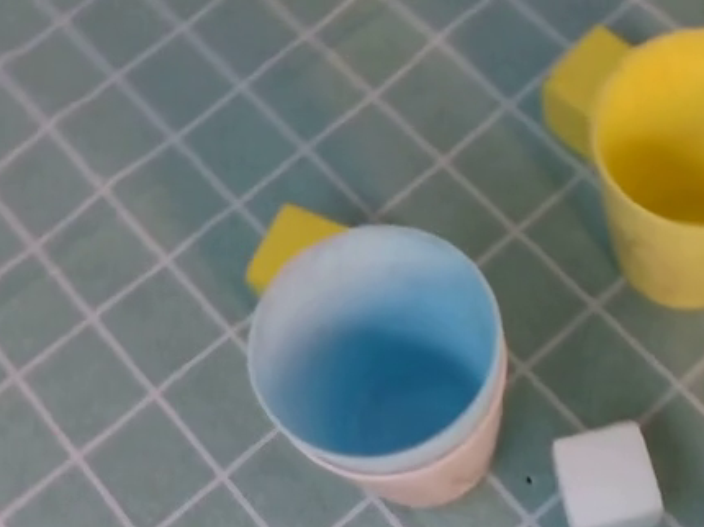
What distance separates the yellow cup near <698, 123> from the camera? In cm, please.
38.8 centimeters
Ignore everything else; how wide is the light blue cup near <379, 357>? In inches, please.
2.9 inches
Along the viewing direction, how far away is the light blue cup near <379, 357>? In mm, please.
359 millimeters
